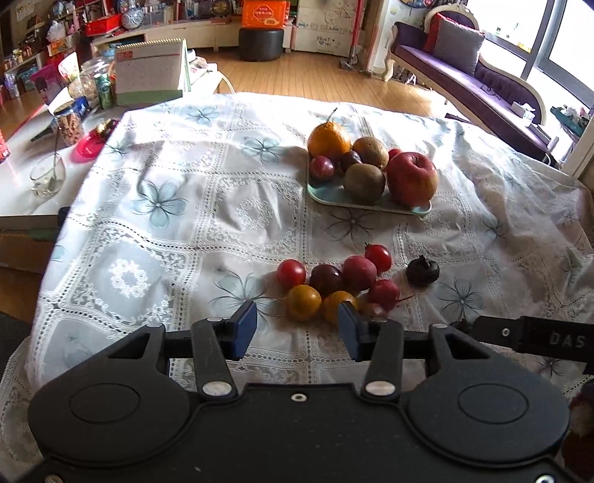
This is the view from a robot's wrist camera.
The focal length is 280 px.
d_depth(point <301, 47>, point <105, 233>)	199.3 cm
less depth (point <456, 66> vs point <274, 342>)	Point <274, 342>
big apple position in the image	<412, 178>
sensor-to-tray distance	38.6 cm
